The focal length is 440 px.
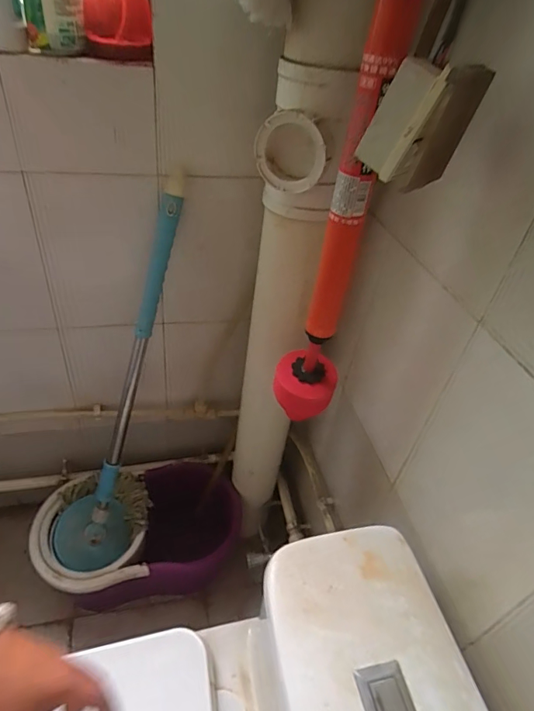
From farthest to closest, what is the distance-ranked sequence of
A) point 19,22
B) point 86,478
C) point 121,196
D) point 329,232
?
point 86,478
point 121,196
point 19,22
point 329,232

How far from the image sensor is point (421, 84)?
332 mm

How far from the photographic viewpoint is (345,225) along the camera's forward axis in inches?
18.63

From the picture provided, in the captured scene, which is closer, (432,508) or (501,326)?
(501,326)

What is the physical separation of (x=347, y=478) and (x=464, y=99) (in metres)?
0.643

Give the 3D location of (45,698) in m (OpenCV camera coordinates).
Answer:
(-0.163, 0.252, 0.329)

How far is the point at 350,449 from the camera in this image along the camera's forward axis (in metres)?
0.827

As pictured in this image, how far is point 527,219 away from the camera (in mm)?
401

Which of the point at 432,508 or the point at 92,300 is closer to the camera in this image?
the point at 432,508

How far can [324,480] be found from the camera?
0.910 m

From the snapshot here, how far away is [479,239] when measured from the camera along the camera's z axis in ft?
1.508

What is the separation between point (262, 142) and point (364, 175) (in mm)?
162

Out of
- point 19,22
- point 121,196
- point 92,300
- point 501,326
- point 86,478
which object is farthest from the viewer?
point 86,478

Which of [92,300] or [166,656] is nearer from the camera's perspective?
[166,656]

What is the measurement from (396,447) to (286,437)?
368 mm

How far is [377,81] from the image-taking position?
1.287 feet

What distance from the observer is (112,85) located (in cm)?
64.3

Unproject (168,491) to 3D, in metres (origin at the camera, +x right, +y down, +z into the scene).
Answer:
(-0.241, 0.331, 1.083)

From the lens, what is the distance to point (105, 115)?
729 mm

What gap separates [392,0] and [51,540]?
3.435ft

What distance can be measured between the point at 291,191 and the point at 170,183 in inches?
9.90

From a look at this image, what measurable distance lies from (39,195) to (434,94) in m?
0.616

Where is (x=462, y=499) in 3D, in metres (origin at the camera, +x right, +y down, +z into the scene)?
(0.223, 0.164, 0.522)
